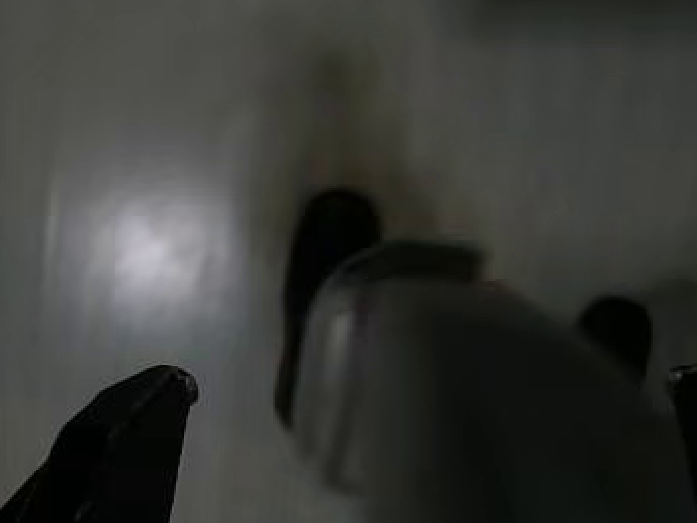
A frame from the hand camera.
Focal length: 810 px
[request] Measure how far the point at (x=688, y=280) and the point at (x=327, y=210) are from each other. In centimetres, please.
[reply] 30.6 cm.
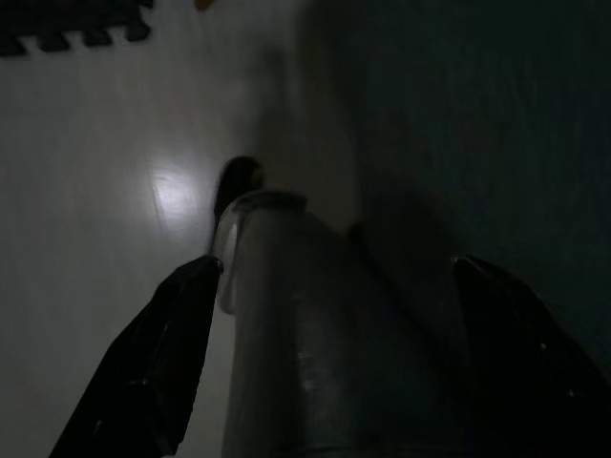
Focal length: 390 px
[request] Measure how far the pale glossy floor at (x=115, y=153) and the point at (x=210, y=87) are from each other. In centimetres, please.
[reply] 16.7 cm.
